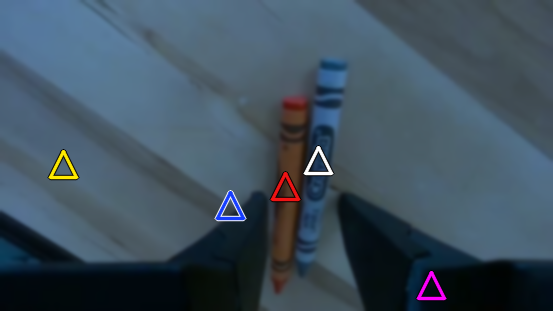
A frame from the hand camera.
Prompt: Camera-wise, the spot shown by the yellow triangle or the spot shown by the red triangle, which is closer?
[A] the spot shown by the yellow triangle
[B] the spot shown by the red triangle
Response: [B] the spot shown by the red triangle

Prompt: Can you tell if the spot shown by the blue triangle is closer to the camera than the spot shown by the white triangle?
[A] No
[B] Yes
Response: [A] No

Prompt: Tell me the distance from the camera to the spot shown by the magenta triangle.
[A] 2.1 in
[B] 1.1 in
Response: [A] 2.1 in

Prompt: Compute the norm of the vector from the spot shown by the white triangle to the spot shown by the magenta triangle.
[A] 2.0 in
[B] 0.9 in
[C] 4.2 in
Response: [A] 2.0 in

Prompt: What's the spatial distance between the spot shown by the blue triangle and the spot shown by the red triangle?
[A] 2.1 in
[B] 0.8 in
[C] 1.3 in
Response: [C] 1.3 in

